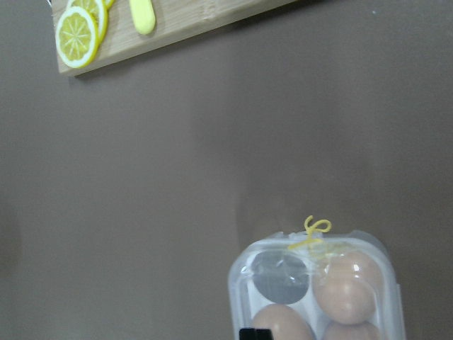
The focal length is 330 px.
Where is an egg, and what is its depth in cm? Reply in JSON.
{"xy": [279, 318], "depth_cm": 21.3}
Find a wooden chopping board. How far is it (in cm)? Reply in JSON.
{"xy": [181, 19], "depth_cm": 27.5}
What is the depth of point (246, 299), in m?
0.237
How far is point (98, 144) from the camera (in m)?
0.350
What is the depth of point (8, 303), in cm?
44.4
